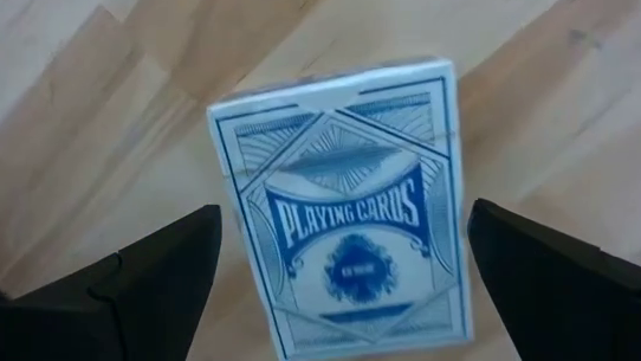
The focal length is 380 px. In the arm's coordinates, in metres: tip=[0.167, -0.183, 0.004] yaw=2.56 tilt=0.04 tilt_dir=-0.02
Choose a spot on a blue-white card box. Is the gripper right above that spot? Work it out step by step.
Blue-white card box: pixel (331, 148)
Where the gripper would land: (346, 218)
Offset right in the picture: about -0.004 m
Offset up in the picture: about 0.021 m
Picture right, in the arm's axes = (cos(yaw), sin(yaw)) = (cos(2.56), sin(2.56)) = (-0.836, 0.549)
Picture up, in the arm's axes = (-sin(yaw), cos(yaw)) = (-0.549, -0.836)
Move = offset right * picture right + offset up * picture up = -0.004 * (-0.836, 0.549) + 0.021 * (-0.549, -0.836) = (-0.008, -0.020) m
Target = tip + move = (0.167, -0.183) + (-0.008, -0.020) = (0.159, -0.203) m
Length of the move = sqrt((-0.008)^2 + (-0.020)^2) = 0.022 m
Lined up (within 0.02 m)? 0.022 >= 0.02, so no
